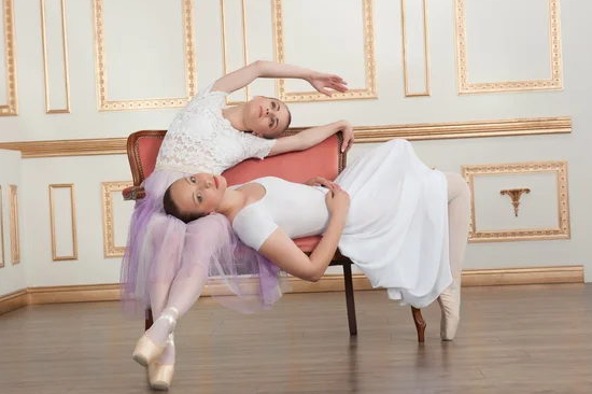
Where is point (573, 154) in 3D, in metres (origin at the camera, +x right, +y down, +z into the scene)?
(1.54, -0.24, 5.08)

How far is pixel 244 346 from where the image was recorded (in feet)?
10.9

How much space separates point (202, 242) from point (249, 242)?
17cm

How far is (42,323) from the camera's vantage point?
4.32 m

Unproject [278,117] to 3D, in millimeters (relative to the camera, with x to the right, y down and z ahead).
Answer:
(-67, -300, 3455)

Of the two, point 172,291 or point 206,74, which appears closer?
point 172,291

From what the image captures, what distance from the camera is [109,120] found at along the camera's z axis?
520 cm

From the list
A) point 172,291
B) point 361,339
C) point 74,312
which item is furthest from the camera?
point 74,312

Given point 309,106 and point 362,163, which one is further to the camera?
point 309,106

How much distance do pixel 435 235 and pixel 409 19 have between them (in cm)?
228

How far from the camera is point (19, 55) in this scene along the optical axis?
206 inches

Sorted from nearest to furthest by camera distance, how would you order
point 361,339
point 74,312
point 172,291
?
point 172,291 < point 361,339 < point 74,312

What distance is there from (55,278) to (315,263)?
281 cm

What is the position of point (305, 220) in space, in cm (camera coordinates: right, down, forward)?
(3, 8, 305)

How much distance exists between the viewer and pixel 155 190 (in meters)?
3.23

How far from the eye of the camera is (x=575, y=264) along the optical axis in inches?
200

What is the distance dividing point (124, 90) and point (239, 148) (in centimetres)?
197

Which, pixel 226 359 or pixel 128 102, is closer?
pixel 226 359

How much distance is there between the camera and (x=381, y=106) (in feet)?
16.8

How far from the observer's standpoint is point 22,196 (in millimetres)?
5231

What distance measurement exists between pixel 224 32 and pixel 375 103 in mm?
946

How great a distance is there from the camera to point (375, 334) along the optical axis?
3484 mm

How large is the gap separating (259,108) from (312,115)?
175 centimetres
